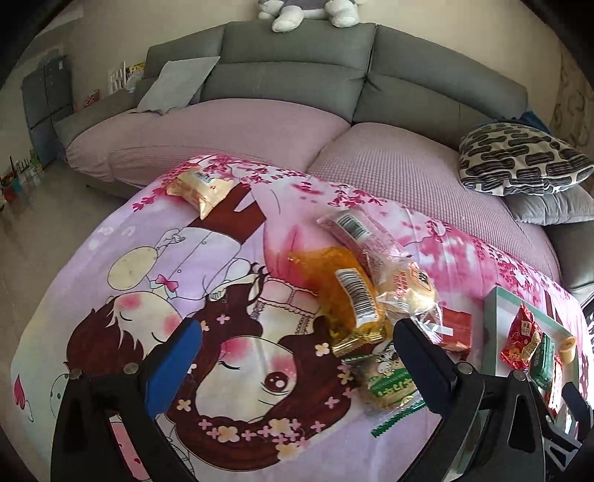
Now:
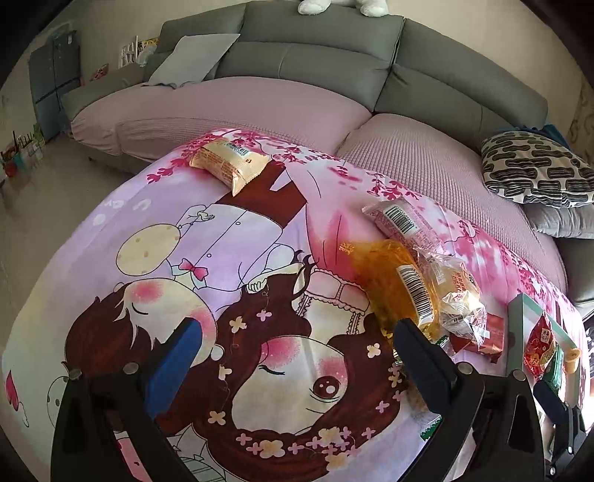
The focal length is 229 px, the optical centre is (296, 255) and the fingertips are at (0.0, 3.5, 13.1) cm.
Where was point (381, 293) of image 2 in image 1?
[328, 297]
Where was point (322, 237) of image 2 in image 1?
[277, 250]
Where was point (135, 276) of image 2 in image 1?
[122, 290]
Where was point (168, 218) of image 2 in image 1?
[148, 241]
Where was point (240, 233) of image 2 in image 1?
[205, 250]
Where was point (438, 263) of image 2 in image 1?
[387, 265]
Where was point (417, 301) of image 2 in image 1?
[356, 301]
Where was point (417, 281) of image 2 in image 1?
[357, 283]
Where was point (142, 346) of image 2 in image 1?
[128, 347]
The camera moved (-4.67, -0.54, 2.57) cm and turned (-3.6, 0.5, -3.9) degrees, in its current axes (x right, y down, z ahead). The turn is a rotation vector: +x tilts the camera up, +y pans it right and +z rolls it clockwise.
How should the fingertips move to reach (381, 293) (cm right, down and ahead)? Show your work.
Same point in image 1: (328, 297)
Lens distortion: too large to triangulate
Depth by eye ≈ 17.6 cm
Right of the camera ≈ 7.0 cm
Down from the camera ≈ 3.1 cm
Offset = (right, down, depth) - fingertips = (7.0, 3.1, 17.6) - (0.0, 3.5, 13.1) = (7.0, -0.4, 4.5) cm
Would the fingertips close on that exact spot? no
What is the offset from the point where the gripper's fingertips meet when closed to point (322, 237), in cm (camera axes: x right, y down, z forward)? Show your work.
Same point in image 1: (277, 250)
Lens distortion: small
Corrected for the turn = (277, 250) rotated by (3.6, -0.5, 3.9) degrees = (276, 234)
Shift in x = 276 - 322 = -46 px
Pixels from centre = 276 - 296 = -20 px
Depth = (focal length * move right - pixels from centre * move ahead) / shift = (229 * (-4.67) - (-20) * 2.57) / (-46) = (-1069.43 - (-51.4)) / (-46) = -1018.03 / (-46) = 22.1 cm
Right of the camera = (x - centre x) * depth / focal length = (322 - 296) * 22.1 / 229 = 2.5 cm
Down from the camera = (y - centre y) * depth / focal length = (237 - 255) * 22.1 / 229 = -1.7 cm
Offset = (right, down, depth) - fingertips = (2.5, -1.7, 22.1) - (0.0, 3.5, 13.1) = (2.5, -5.2, 9.0) cm
Would the fingertips close on that exact spot? no
